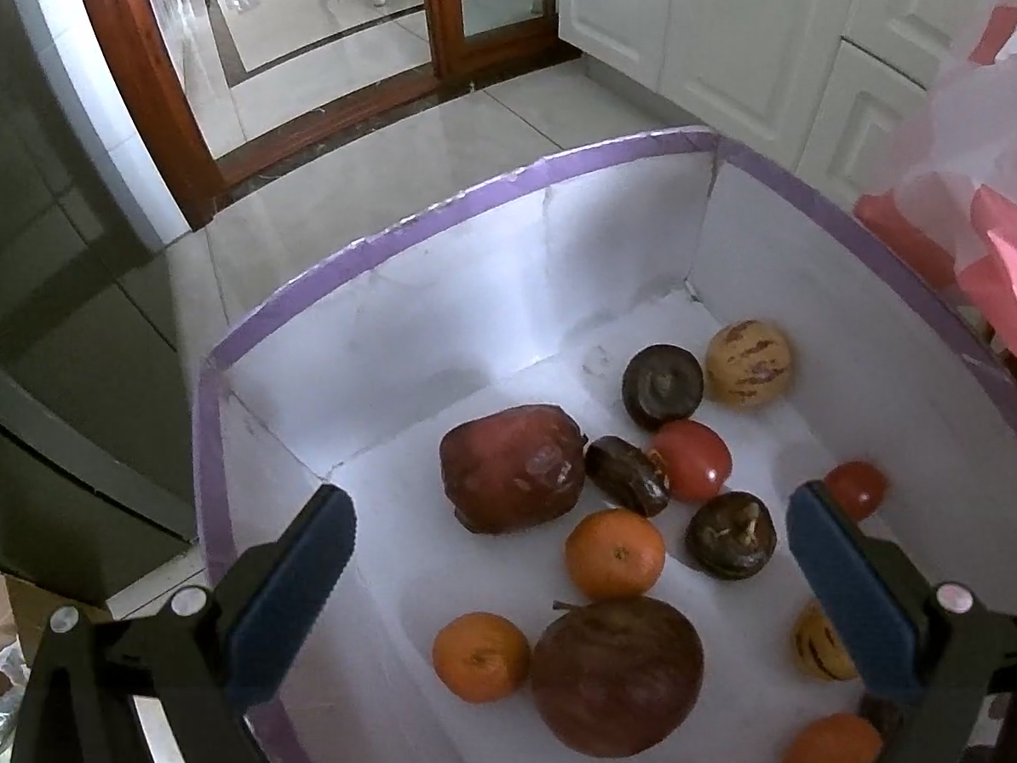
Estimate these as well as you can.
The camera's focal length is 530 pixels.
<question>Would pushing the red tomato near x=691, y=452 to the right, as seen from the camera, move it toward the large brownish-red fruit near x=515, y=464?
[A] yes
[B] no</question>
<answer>[B] no</answer>
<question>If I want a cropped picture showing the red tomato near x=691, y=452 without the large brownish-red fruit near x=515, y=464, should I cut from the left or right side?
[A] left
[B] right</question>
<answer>[A] left</answer>
